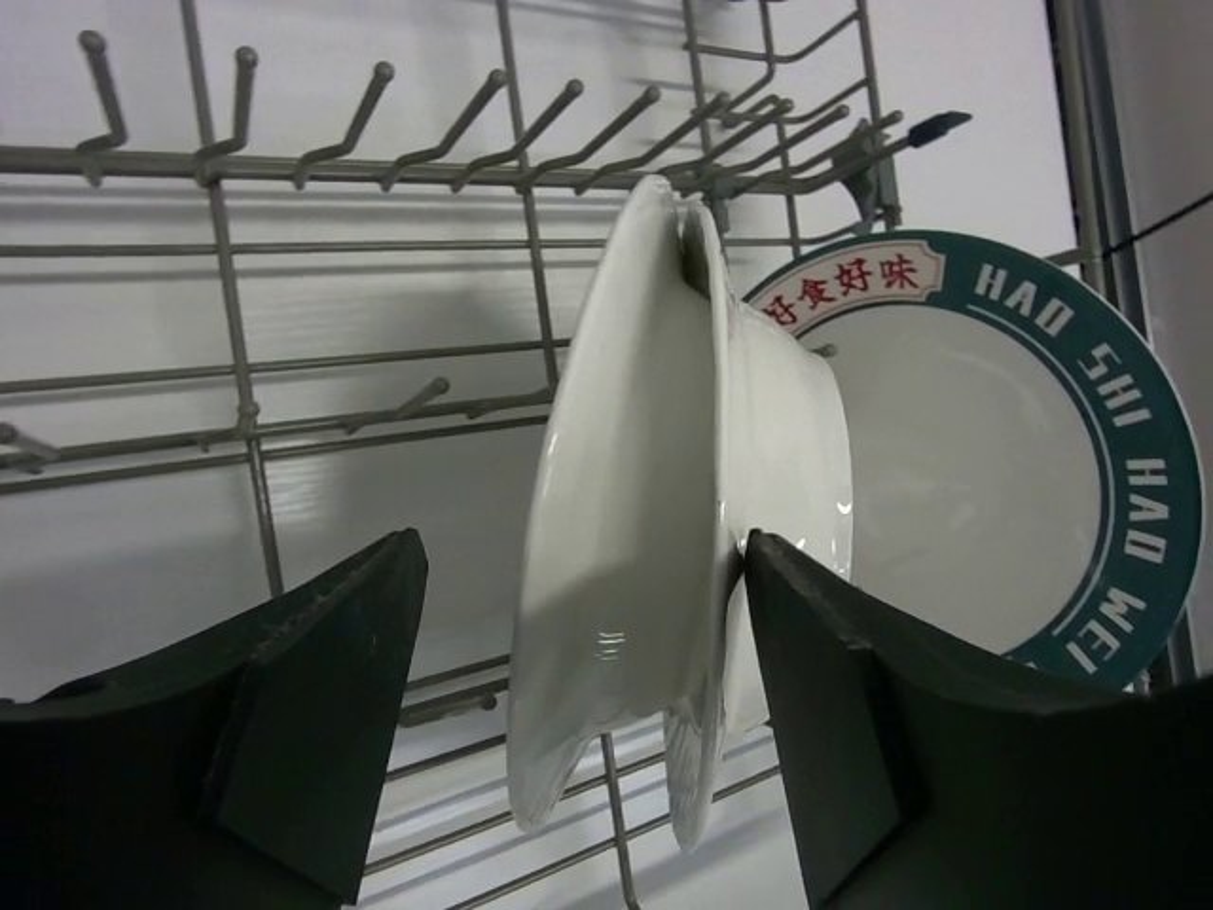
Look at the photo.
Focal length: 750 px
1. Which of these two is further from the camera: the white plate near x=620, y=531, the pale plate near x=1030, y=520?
Looks like the pale plate.
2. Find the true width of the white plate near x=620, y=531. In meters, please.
The white plate near x=620, y=531: about 0.037 m.
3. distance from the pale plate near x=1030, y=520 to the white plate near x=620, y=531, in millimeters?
About 164 mm.
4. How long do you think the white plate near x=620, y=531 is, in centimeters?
Probably 12.1 cm.
